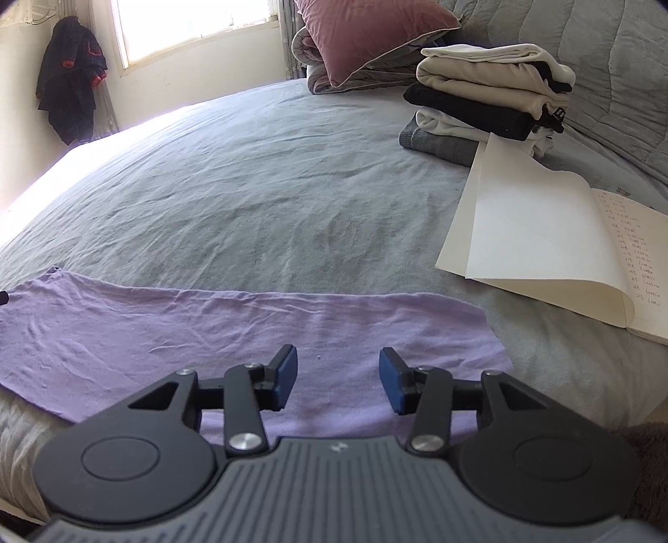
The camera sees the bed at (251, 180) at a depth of 39.9 cm.
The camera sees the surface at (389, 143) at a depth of 45.6 cm.
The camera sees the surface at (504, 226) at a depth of 22.7 cm.
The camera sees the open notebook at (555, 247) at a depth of 18.8 cm.
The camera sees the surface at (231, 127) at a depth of 68.5 cm.
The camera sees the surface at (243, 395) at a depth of 7.7 cm.
